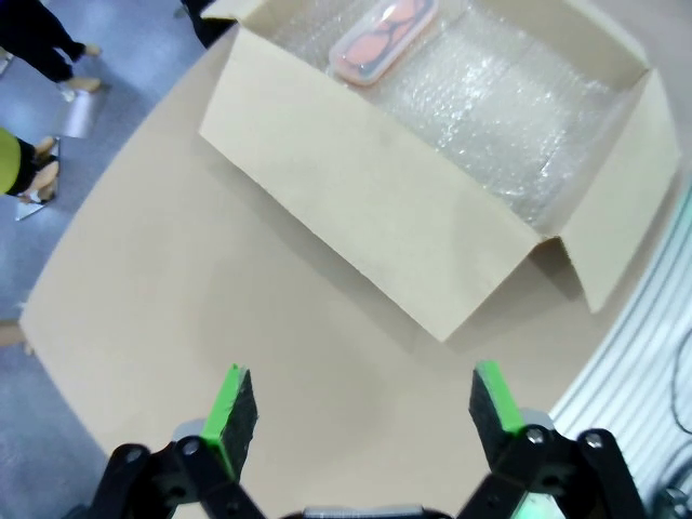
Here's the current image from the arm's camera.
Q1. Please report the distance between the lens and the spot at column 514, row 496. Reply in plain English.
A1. It's roughly 2.6 inches from the lens.

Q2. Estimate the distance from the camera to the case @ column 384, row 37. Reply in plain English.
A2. The case @ column 384, row 37 sits about 15.5 inches away.

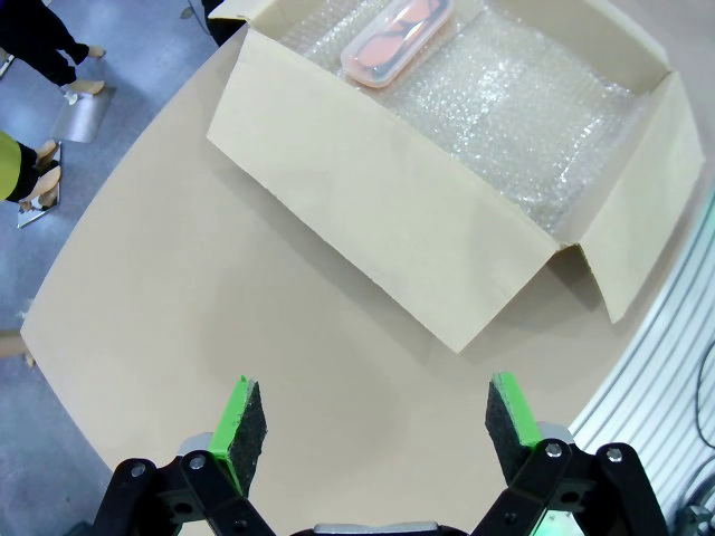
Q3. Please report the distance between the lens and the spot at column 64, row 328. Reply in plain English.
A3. It's roughly 17.1 inches from the lens.

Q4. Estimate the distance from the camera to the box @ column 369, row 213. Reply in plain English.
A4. The box @ column 369, row 213 sits about 13.5 inches away.

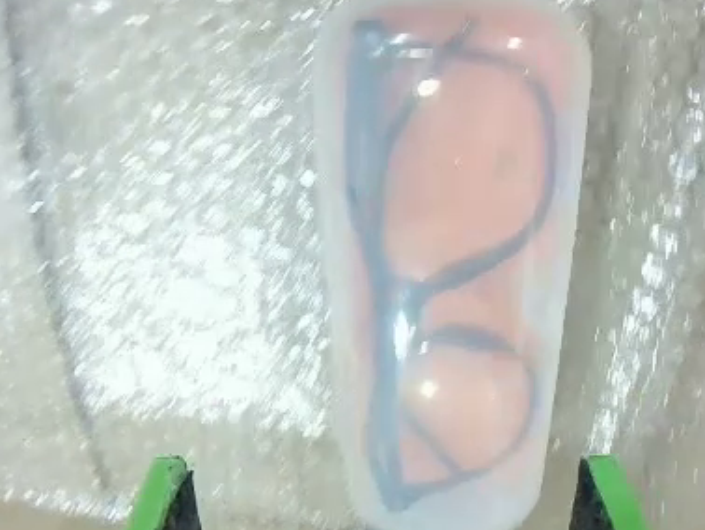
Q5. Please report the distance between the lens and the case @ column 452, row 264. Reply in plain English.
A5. It's roughly 6.5 inches from the lens.

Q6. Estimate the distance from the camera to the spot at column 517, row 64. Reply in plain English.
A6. The spot at column 517, row 64 sits about 5.6 inches away.

